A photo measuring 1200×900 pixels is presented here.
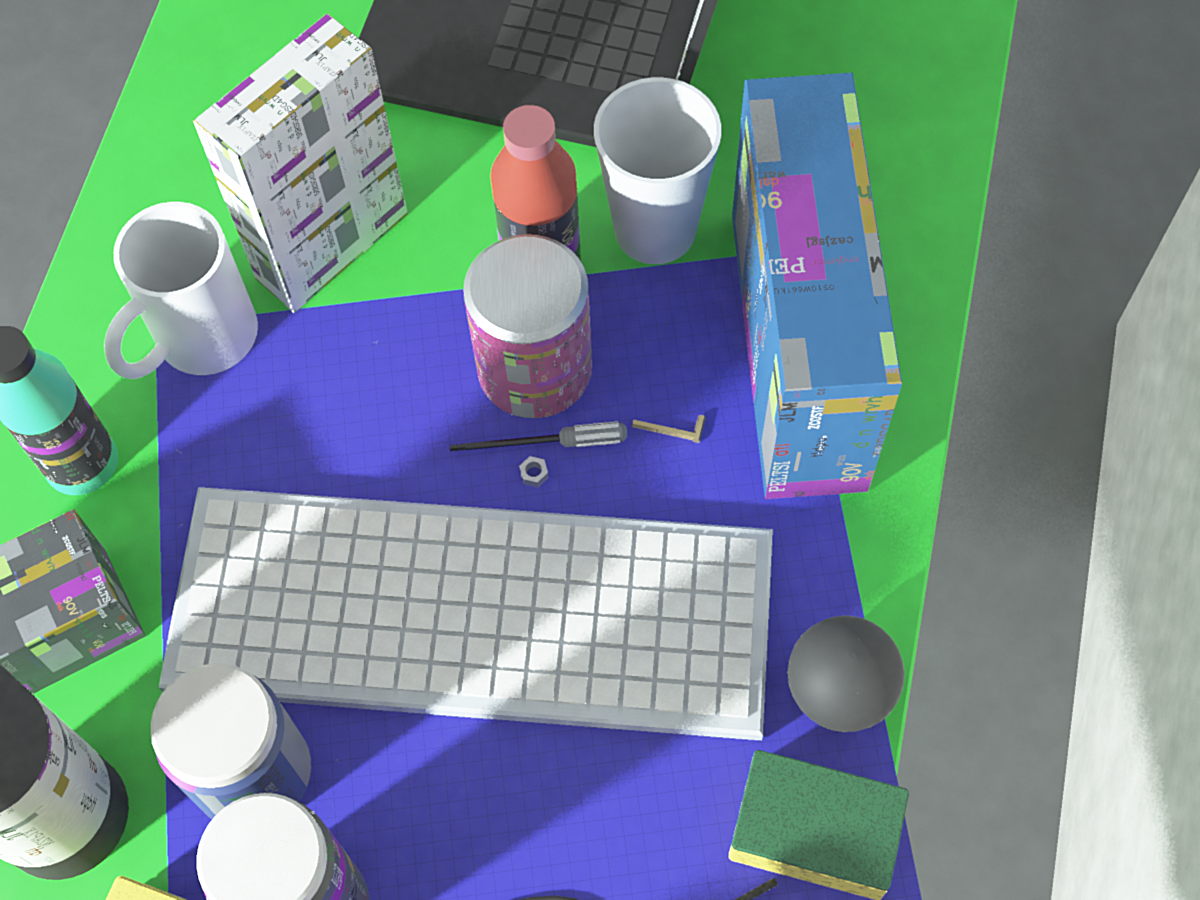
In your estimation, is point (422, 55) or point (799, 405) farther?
point (422, 55)

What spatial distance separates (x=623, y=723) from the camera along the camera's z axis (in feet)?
3.295

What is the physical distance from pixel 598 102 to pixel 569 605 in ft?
1.214

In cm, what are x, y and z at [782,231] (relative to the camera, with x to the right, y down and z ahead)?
(10.4, -12.5, 98.0)

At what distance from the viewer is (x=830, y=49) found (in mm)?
1220

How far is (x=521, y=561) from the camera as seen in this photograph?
1043 millimetres

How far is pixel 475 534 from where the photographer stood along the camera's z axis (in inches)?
41.37

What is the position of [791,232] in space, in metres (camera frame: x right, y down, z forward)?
(0.109, -0.124, 0.979)

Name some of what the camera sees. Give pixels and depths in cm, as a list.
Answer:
- box (306, 161): 103.0 cm
- can (529, 325): 100.5 cm

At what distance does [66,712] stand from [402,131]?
1.486 ft

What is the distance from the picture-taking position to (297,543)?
105.0cm

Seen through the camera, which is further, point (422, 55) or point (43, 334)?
point (422, 55)

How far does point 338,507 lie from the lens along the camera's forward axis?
106.3 cm

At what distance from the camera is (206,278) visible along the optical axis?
1031 mm

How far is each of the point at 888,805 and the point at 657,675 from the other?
0.503ft

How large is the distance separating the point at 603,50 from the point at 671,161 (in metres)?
0.126

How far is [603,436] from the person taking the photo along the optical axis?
1.082 metres

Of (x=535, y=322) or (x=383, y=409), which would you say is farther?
(x=383, y=409)
